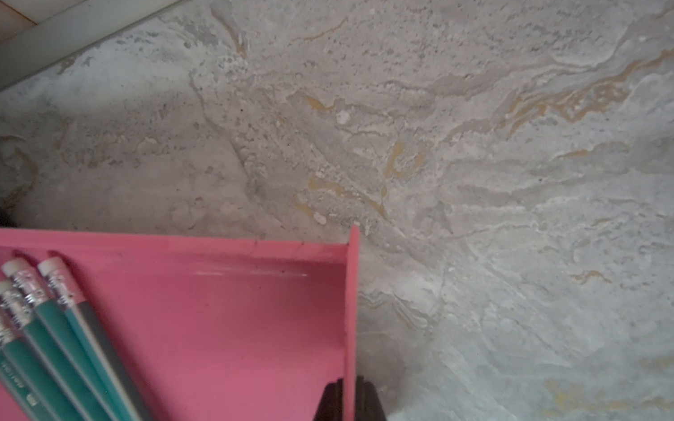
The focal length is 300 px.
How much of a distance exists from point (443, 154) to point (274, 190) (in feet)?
0.24

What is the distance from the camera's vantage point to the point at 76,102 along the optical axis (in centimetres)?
14.6

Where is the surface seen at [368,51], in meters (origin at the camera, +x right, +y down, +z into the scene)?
(0.014, -0.064, 0.133)

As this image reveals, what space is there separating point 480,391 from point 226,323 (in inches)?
4.30

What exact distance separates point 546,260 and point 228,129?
0.485ft

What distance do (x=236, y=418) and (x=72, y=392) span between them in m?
0.06

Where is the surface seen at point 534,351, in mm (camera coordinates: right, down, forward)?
(85, 56, 122)

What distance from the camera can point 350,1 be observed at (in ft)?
0.44

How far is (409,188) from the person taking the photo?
0.423ft

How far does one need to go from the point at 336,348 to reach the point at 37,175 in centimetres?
15.6

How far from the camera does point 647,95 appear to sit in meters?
0.12

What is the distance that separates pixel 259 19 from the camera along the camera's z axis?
0.14m

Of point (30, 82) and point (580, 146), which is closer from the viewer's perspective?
point (580, 146)

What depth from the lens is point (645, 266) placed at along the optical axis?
120mm

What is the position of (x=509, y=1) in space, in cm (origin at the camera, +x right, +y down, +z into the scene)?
(7.3, -8.3, 12.8)

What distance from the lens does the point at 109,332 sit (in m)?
0.12

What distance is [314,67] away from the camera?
0.443 ft

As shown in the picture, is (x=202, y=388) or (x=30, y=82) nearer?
(x=202, y=388)

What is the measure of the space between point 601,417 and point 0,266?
25.0 cm

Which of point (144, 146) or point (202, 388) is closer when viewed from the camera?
point (202, 388)

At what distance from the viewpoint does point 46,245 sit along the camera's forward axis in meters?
0.11
